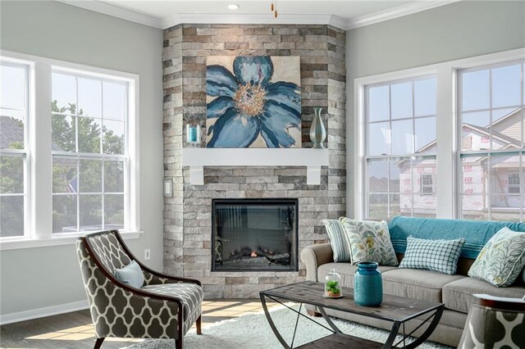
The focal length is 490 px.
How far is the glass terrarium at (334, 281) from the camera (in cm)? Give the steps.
Endpoints: (333, 268), (333, 298)
Physical size ≈ 19.4 cm
Size in the image = 298 − 268 = 30 px
Depth = focal length × physical size ÷ size in the image = 490 × 19.4 ÷ 30 = 316.9 cm
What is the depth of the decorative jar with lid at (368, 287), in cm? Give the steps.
Endpoints: (368, 262), (368, 306)
Physical size ≈ 27.4 cm
Size in the image = 306 − 262 = 44 px
Depth = focal length × physical size ÷ size in the image = 490 × 27.4 ÷ 44 = 305.1 cm
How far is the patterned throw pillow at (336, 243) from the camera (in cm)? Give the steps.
Endpoints: (331, 218), (343, 262)
Physical size ≈ 41.4 cm
Size in the image = √((343 − 331)² + (262 − 218)²) = 46 px
Depth = focal length × physical size ÷ size in the image = 490 × 41.4 ÷ 46 = 441.0 cm
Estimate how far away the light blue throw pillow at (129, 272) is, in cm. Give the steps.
Endpoints: (128, 264), (140, 288)
Physical size ≈ 19.9 cm
Size in the image = √((140 − 128)² + (288 − 264)²) = 27 px
Depth = focal length × physical size ÷ size in the image = 490 × 19.9 ÷ 27 = 361.1 cm
